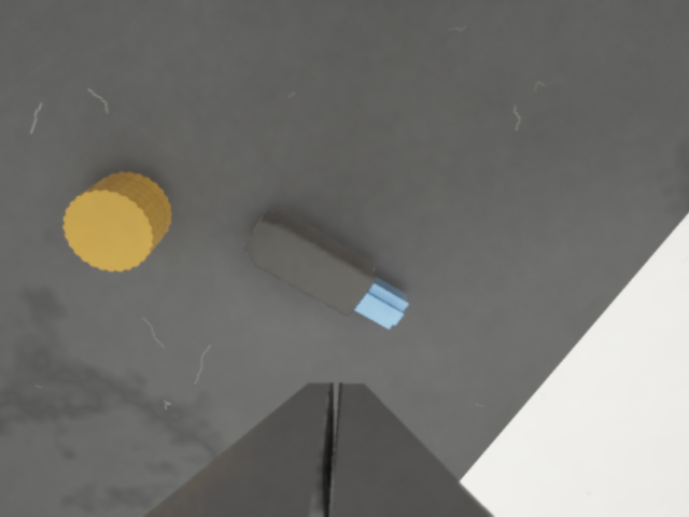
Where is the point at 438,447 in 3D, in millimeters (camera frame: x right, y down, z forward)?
(38, 76, 218)

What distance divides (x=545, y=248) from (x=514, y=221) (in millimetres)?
15

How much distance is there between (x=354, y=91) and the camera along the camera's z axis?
16.2 centimetres

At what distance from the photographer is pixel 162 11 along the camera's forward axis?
15.3 cm

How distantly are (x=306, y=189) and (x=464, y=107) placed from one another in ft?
0.180

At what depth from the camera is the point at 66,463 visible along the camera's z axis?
8.64 inches

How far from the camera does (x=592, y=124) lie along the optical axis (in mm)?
166

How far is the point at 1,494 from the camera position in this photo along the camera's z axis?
0.741 feet

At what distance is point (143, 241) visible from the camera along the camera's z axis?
160 mm

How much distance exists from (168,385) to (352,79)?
0.129 meters

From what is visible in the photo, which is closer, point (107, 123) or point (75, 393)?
point (107, 123)

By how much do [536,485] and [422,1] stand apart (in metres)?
0.195

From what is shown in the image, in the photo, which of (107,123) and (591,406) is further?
(591,406)

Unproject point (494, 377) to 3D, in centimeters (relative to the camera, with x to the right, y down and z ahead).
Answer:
(5.7, 4.5, 20.4)

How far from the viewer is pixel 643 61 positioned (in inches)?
6.25

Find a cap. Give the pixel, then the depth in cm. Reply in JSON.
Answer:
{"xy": [117, 221], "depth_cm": 15.7}

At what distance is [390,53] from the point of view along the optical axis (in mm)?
158
